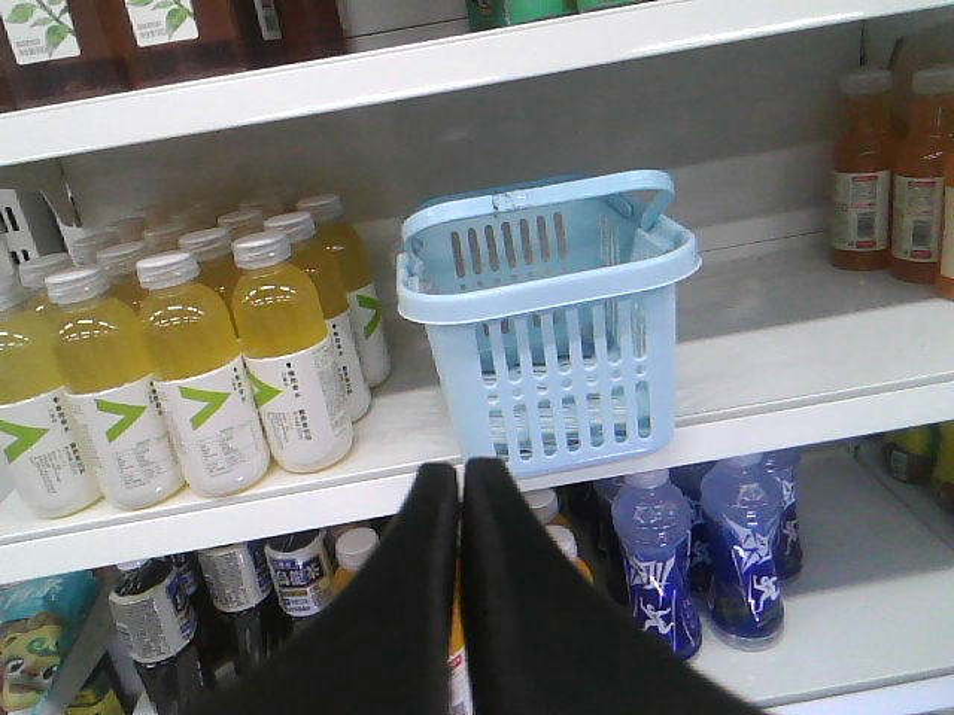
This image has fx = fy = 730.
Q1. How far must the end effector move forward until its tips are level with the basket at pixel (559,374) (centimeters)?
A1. ~33.2 cm

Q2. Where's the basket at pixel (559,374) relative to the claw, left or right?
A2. right

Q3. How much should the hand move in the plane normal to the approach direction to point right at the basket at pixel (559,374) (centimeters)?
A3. right 7.0 cm, down 13.3 cm

